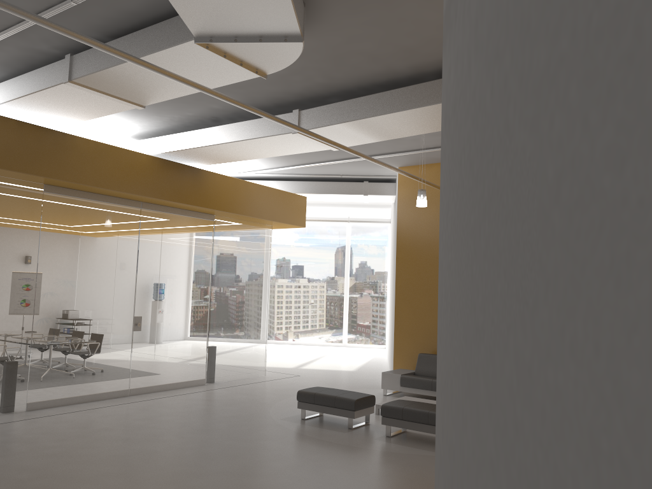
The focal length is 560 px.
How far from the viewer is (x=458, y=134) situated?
9.28 ft

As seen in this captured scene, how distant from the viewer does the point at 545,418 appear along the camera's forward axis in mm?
1269

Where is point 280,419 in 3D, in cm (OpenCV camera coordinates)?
(-66, 252, 813)

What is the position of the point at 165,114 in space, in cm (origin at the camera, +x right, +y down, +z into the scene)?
(-248, -202, 875)

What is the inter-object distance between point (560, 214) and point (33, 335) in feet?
28.0

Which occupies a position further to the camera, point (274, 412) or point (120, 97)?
point (274, 412)

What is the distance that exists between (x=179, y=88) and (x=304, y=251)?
13.7m

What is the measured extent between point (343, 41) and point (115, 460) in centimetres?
503

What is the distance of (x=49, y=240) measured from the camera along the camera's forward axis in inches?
330

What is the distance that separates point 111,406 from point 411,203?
6671 millimetres

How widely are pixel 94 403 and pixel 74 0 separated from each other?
6010 mm

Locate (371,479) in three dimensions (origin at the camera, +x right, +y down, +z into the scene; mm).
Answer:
(452, 2337, 5610)

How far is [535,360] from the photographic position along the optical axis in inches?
53.4

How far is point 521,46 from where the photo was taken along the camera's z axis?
5.21 feet

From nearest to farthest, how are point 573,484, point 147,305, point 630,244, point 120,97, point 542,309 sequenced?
point 630,244 → point 573,484 → point 542,309 → point 120,97 → point 147,305

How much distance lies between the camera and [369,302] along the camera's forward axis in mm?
19590

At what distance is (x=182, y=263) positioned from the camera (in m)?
10.4

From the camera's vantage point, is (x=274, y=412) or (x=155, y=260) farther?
(x=155, y=260)

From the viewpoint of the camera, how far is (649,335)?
31.5 inches

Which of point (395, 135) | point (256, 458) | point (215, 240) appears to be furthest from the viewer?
point (215, 240)

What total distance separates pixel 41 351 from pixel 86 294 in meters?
1.07

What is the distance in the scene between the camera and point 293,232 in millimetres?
20055

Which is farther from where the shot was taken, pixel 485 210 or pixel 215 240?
pixel 215 240
